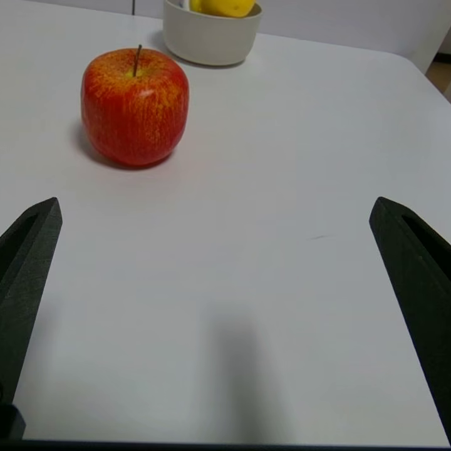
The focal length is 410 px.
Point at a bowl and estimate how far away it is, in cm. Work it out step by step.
Location: (211, 38)
Endpoints: (162, 31), (255, 36)
Apparent size = sqrt((255 - 162)^2 + (36 - 31)^2) = 93 px
Actual size ≈ 10.8 cm
Distance from the camera = focal length * actual size / apparent size = 410 * 10.8 / 93 = 47.6 cm
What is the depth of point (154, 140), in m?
0.29
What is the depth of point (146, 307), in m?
0.22
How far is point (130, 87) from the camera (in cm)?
26.7
